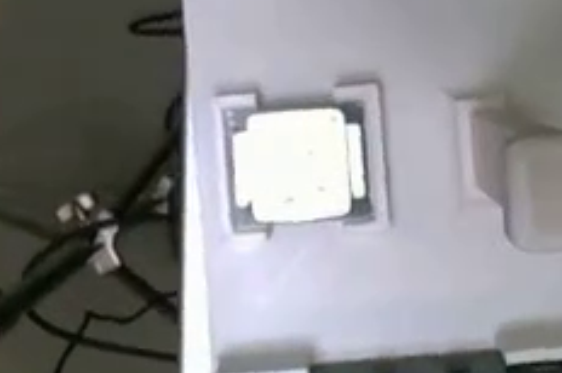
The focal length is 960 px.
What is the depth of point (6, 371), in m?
1.247
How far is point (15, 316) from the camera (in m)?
0.603
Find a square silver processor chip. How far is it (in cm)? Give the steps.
Position in the image: (294, 156)
Edges: (228, 171), (368, 160)
Apparent size = sqrt((368 - 228)^2 + (171 - 160)^2) = 140 px
Real size: about 5.4 cm
Distance = focal length * real size / apparent size = 960 * 5.4 / 140 = 37.0 cm
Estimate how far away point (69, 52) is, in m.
1.248
